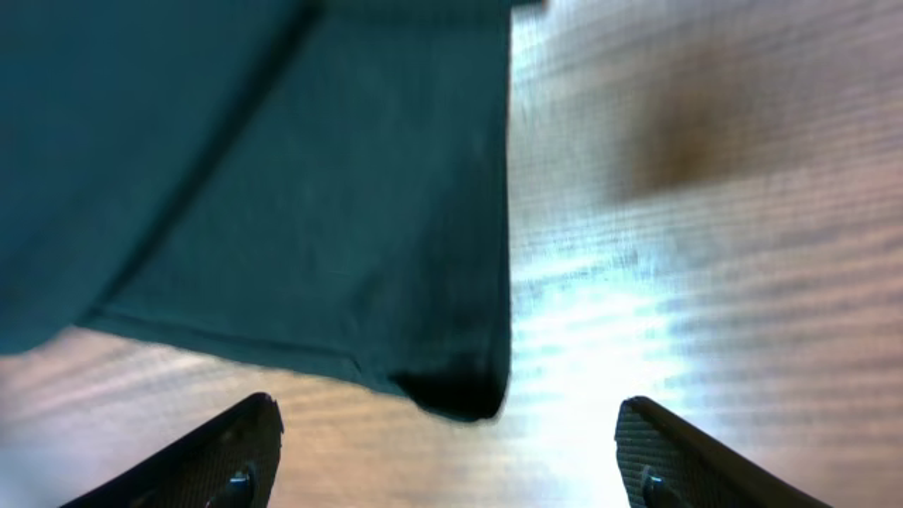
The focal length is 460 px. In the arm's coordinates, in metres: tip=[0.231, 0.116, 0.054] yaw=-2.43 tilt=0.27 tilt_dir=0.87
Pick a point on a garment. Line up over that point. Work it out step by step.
Garment: at (256, 206)
Spot straight below the gripper: (498, 276)
Gap right in the picture ~ -0.088 m
Gap up in the picture ~ 0.015 m
Picture right, in the arm's axes = (cos(yaw), sin(yaw)) = (cos(-2.43), sin(-2.43)) = (-0.757, -0.653)
Picture up, in the arm's axes = (-sin(yaw), cos(yaw)) = (0.653, -0.757)
Move = gap right * picture right + gap up * picture up = -0.088 * (-0.757, -0.653) + 0.015 * (0.653, -0.757) = (0.076, 0.046) m
Target = tip + move = (0.231, 0.116) + (0.076, 0.046) = (0.307, 0.162) m
Length of the move = sqrt(0.076**2 + 0.046**2) = 0.089 m
Lined up already (within 0.02 m)? 0.089 >= 0.02, so no
